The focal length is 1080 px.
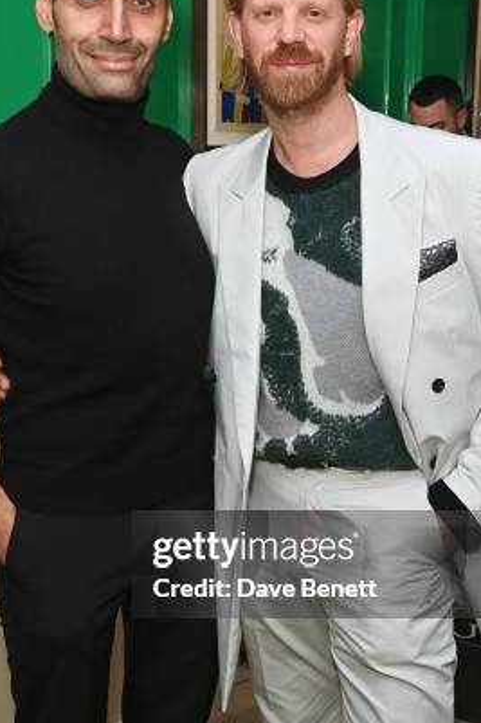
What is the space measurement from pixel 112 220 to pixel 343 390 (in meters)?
0.48

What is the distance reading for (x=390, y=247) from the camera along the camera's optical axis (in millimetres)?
1754

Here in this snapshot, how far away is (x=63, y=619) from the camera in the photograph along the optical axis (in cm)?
178

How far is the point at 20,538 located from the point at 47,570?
0.23 feet

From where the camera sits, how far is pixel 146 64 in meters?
1.87

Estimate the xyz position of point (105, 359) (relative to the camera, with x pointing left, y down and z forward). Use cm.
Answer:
(22, 0, 176)

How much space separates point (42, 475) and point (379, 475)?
570 mm

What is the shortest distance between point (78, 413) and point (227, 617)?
0.47m

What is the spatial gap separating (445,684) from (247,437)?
0.54 m

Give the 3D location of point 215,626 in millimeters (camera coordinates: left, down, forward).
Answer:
(46, 486, 1963)

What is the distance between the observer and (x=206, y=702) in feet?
6.49

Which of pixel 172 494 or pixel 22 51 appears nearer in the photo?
pixel 172 494

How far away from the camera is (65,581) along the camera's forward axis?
179 centimetres

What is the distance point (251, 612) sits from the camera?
78.6 inches

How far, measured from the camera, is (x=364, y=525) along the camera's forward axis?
1832 millimetres

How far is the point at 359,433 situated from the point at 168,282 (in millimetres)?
413

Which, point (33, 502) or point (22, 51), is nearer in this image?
point (33, 502)

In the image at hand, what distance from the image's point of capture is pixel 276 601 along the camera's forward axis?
1.97 meters

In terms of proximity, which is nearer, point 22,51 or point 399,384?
point 399,384

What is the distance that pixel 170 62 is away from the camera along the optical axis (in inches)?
130

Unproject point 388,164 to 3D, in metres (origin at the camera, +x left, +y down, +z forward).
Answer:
(-0.24, -0.32, 1.78)
